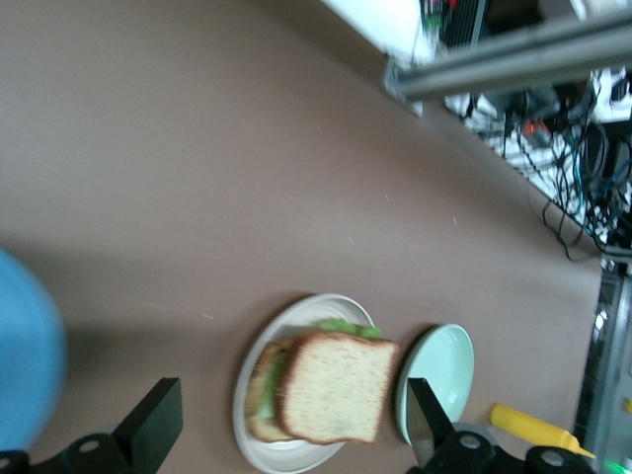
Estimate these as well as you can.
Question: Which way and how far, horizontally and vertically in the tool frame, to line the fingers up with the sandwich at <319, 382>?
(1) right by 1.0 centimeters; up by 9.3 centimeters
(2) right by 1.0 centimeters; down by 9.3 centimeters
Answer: 2

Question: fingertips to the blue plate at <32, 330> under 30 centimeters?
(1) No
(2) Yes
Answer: 2

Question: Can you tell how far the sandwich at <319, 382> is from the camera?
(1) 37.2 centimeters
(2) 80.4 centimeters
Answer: 1

